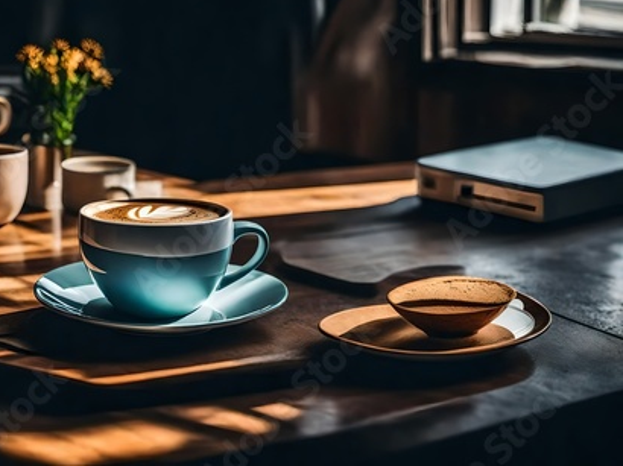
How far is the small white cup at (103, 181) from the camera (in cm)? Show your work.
Edges: (62, 184), (136, 184)
True size ≈ 6.5 cm
Apparent size = 136 - 62 = 74 px
Focal length ≈ 1930 px
Distance = focal length * true size / apparent size = 1930 * 6.5 / 74 = 169.5 cm
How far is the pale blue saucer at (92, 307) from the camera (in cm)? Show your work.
Edges: (33, 289), (286, 301)
True size ≈ 17.7 cm
Apparent size = sqrt((286 - 33)^2 + (301 - 289)^2) = 253 px
Distance = focal length * true size / apparent size = 1930 * 17.7 / 253 = 135.0 cm
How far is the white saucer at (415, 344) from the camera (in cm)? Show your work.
Edges: (321, 332), (551, 315)
True size ≈ 15.4 cm
Apparent size = sqrt((551 - 321)^2 + (332 - 315)^2) = 231 px
Distance = focal length * true size / apparent size = 1930 * 15.4 / 231 = 128.7 cm
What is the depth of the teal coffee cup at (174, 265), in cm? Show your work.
Edges: (79, 251), (268, 251)
True size ≈ 12.7 cm
Apparent size = 268 - 79 = 189 px
Distance = focal length * true size / apparent size = 1930 * 12.7 / 189 = 129.7 cm
